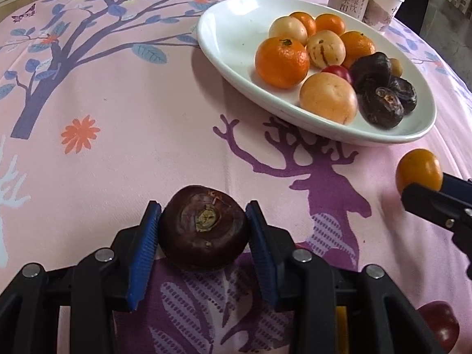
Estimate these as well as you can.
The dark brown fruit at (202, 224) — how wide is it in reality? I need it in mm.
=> 39 millimetres
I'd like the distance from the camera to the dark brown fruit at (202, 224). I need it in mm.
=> 103 millimetres
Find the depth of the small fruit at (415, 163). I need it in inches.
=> 4.6 inches
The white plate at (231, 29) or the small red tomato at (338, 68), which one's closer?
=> The small red tomato
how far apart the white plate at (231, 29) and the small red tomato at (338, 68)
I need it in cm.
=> 12.2 centimetres
